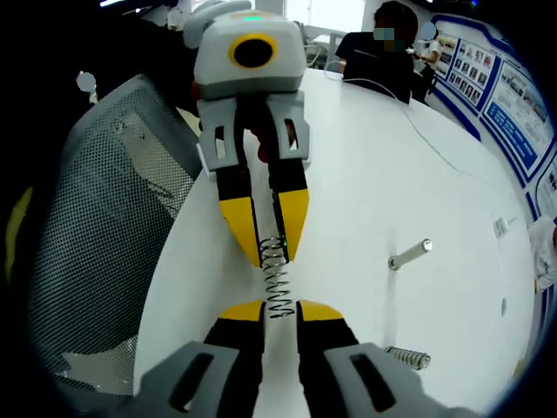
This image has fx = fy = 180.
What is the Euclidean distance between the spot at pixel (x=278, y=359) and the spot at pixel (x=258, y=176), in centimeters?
19.9 cm.
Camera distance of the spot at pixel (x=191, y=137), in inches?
8.3 in.
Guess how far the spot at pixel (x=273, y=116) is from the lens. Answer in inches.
4.7 in.
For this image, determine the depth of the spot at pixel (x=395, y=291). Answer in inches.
6.0 in.
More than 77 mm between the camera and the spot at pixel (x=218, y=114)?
Yes.
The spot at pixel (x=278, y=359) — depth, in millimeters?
124 mm.
